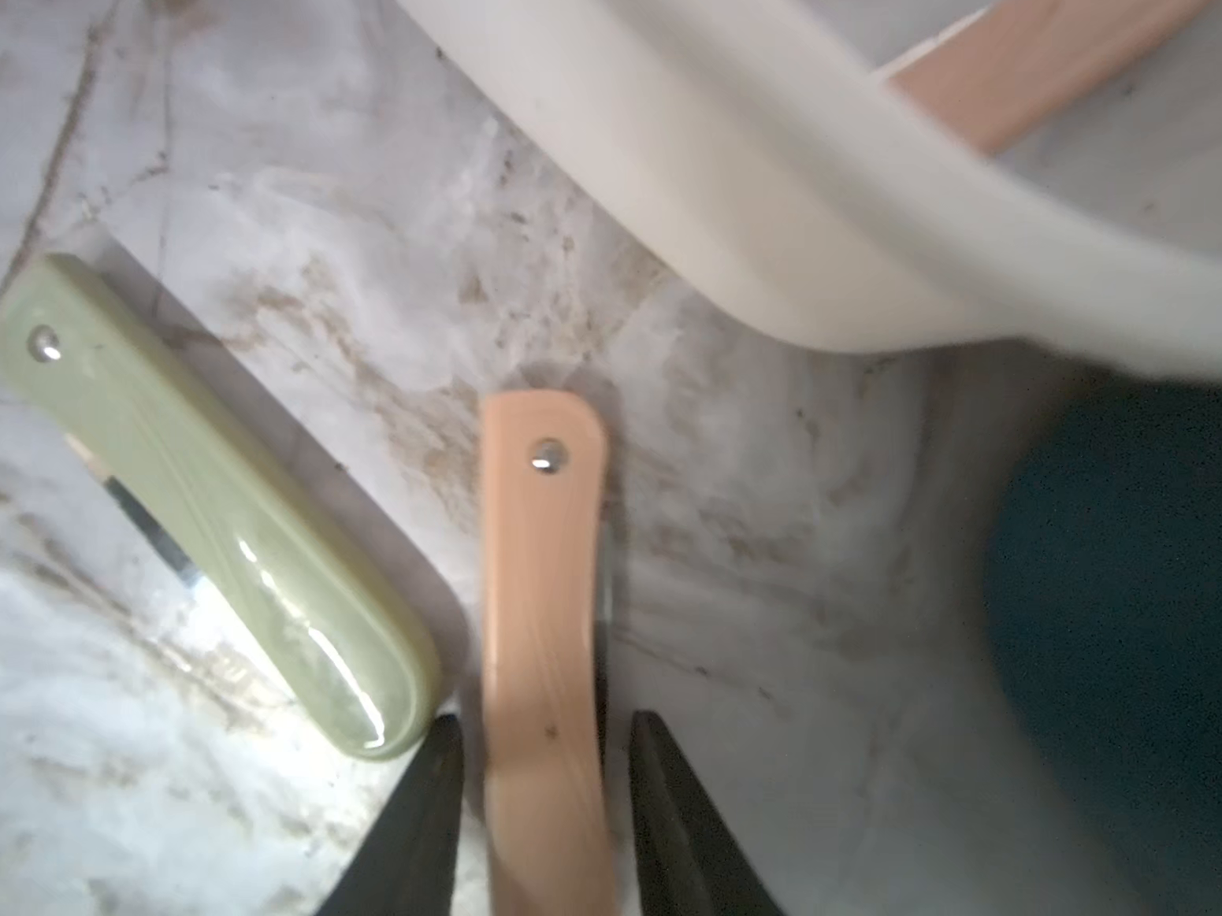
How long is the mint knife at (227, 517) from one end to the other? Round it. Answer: About 0.10 metres
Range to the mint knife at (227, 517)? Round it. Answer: About 0.09 metres
